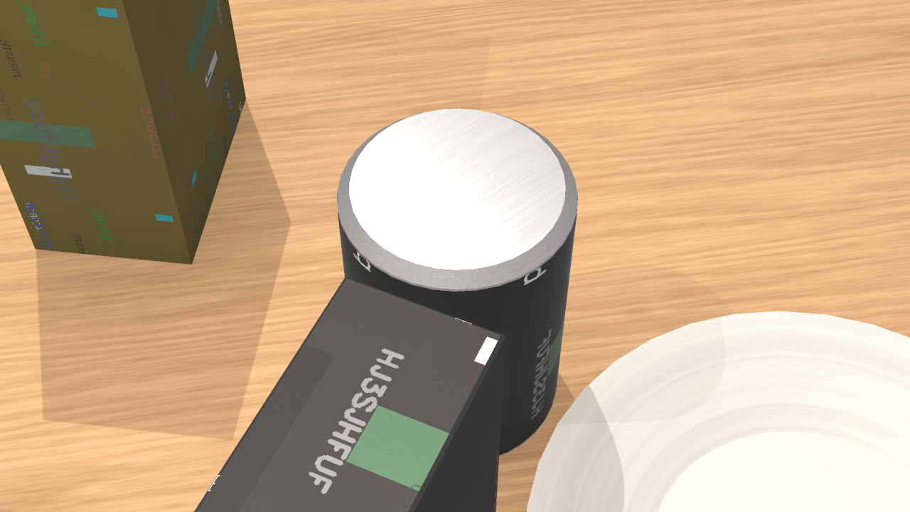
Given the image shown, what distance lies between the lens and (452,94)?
0.562 metres

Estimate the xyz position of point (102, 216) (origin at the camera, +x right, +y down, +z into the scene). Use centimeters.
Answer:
(-13.7, -1.5, 48.2)

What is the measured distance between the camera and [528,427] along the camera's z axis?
17.26 inches

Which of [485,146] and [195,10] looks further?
[195,10]

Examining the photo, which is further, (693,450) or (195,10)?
(195,10)

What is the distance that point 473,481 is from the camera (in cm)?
26.7

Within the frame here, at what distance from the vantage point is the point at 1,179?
1.736ft

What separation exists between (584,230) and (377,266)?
0.166 meters

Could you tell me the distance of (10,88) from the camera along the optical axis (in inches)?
17.02

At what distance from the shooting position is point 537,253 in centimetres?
36.5

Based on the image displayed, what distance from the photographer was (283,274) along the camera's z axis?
1.631ft

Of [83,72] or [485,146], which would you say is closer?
[485,146]

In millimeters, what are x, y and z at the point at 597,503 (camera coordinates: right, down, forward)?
(48, 83, 421)

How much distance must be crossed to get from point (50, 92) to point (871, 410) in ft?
1.020

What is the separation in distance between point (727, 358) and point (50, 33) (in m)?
0.261

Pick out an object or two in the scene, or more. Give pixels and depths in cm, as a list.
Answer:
- can [470, 237]: 36.6 cm

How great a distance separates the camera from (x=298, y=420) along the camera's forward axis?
236 mm

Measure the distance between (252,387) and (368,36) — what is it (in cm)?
19.8
